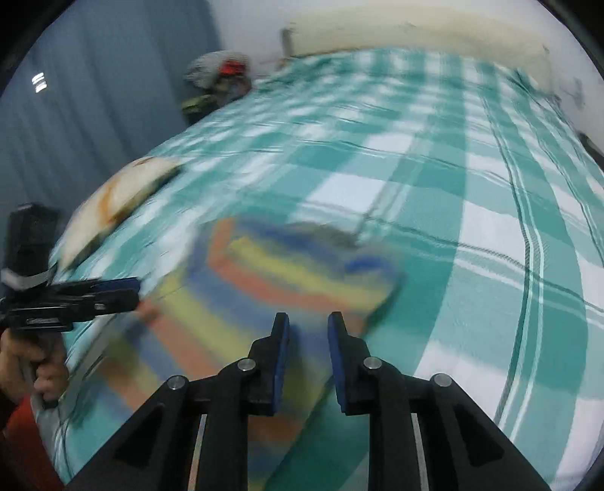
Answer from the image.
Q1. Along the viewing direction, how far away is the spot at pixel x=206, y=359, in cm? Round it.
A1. about 16 centimetres

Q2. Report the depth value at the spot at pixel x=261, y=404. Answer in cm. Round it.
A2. about 6 centimetres

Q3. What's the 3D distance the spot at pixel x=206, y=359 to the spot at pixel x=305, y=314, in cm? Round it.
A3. about 9 centimetres

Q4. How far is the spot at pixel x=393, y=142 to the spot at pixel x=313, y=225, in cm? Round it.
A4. about 24 centimetres

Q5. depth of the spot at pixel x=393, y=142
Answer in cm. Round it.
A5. about 33 centimetres

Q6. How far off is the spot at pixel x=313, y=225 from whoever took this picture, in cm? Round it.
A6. about 22 centimetres

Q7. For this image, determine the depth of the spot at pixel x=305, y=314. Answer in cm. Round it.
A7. about 16 centimetres

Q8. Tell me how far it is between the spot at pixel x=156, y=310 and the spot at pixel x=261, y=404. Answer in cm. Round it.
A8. about 19 centimetres

